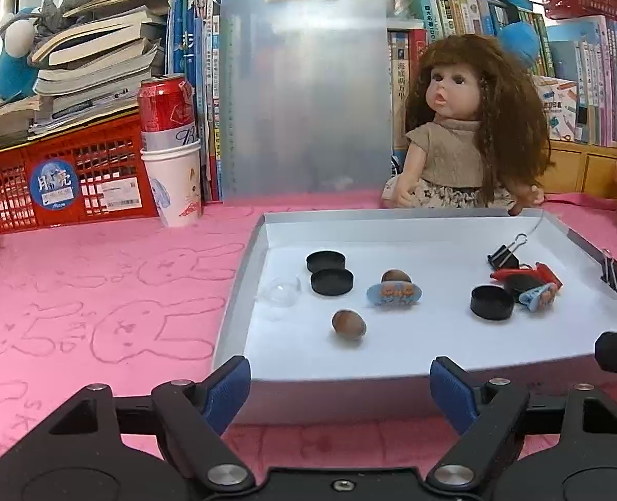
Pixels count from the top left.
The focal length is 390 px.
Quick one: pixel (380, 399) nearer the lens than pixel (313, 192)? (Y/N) Y.
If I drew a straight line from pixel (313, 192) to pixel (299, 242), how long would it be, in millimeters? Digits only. 155
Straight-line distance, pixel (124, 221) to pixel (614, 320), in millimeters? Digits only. 575
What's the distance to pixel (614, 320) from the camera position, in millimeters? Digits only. 231
